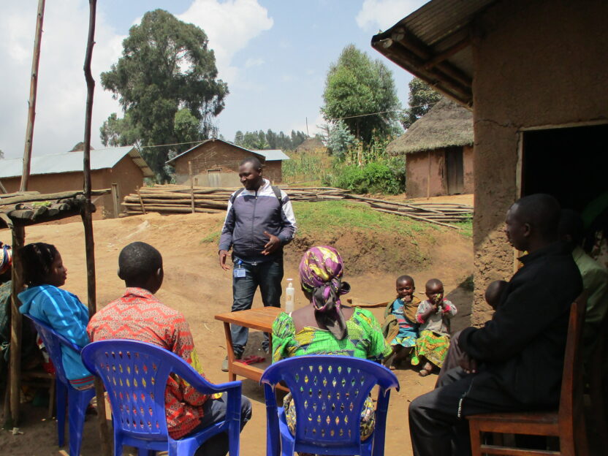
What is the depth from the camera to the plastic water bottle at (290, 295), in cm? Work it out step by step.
Edge pixels: (290, 277), (289, 313)
True size across the line of sight: about 29.8 cm
Size in pixels = sqrt((290 - 289)^2 + (313 - 277)^2) = 36 px
Focal length: about 550 px
Distance from the camera = focal length * true size / size in pixels = 550 * 29.8 / 36 = 455.3 cm
